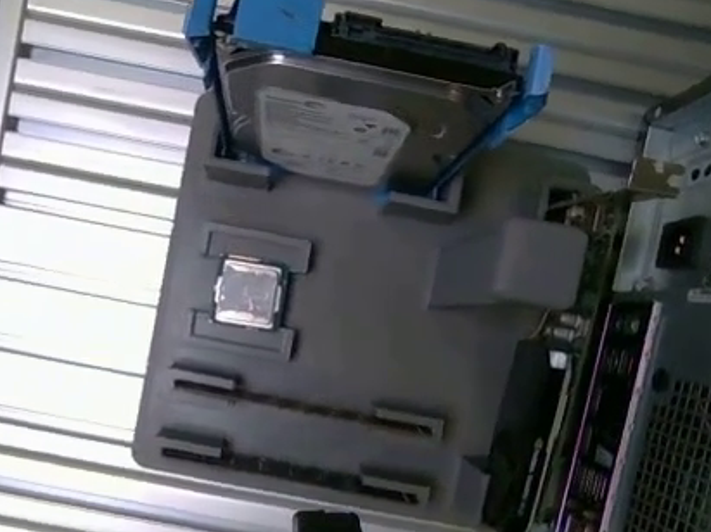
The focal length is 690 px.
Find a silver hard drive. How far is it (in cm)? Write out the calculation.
Pixel: (355, 123)
Edge pixels: (203, 70), (505, 138)
Span in the image = sqrt((505 - 203)^2 + (138 - 70)^2) = 310 px
Real span ≈ 11.1 cm
Depth = focal length * real span / span in the image = 690 * 11.1 / 310 = 24.7 cm
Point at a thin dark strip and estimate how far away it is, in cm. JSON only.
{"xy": [303, 406], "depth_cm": 36.6}
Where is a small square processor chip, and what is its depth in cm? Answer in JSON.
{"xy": [251, 292], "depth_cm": 35.4}
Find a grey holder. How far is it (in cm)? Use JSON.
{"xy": [329, 360], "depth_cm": 36.7}
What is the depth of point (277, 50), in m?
0.215
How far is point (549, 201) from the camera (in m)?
0.329
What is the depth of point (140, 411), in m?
0.369
